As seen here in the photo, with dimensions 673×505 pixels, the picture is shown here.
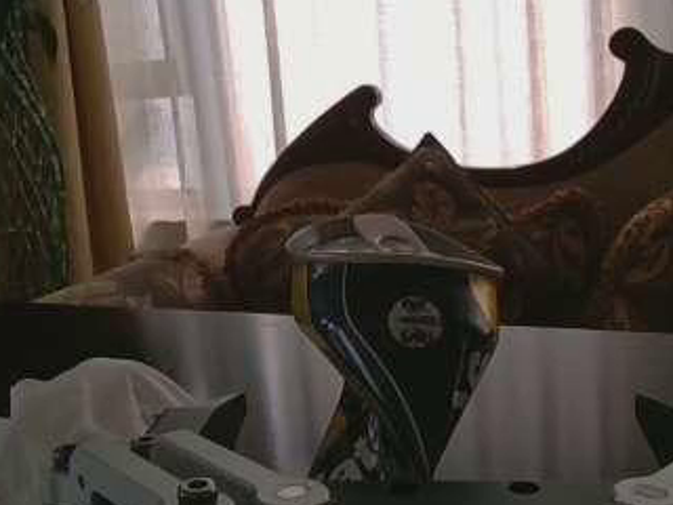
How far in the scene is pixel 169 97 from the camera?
2651 mm

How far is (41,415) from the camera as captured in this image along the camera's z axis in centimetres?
25.4

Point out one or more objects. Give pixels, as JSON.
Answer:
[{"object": "crushed black-and-silver can", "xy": [394, 352]}]

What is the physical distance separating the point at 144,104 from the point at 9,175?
2.352ft

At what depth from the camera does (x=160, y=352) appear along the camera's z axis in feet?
1.469

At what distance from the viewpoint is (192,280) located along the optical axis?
1.559 metres

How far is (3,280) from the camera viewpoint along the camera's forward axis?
2.170 metres

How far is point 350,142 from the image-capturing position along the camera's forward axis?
176.4 centimetres

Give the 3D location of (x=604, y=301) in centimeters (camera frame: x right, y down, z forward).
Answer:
(44.0, 8.1, 132.3)

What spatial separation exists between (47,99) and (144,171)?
15.21 inches

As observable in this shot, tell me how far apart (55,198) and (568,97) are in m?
1.337

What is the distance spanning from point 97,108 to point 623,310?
75.77 inches

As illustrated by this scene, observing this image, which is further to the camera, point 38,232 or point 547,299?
point 38,232

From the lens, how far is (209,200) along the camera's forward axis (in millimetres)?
2680

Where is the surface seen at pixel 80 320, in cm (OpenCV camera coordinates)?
(-15.6, 4.2, 52.1)

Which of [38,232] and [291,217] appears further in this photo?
[38,232]

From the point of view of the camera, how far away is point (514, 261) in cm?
130.7
